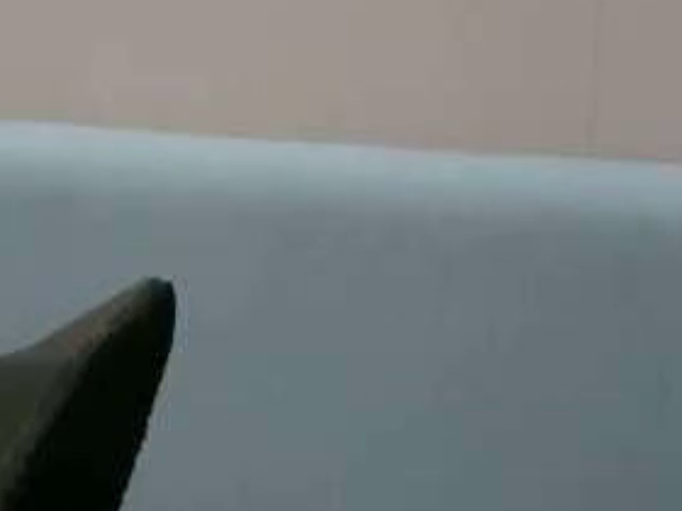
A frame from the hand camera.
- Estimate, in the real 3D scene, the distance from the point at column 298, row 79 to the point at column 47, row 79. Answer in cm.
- 28.9cm
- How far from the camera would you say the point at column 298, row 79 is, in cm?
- 87.1cm
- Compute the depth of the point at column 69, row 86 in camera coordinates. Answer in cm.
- 92.8cm
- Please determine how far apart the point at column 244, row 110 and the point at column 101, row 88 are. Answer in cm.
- 16.6cm
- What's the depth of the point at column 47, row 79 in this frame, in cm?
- 93.2cm
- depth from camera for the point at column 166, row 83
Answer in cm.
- 90.2cm
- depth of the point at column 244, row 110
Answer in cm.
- 88.8cm
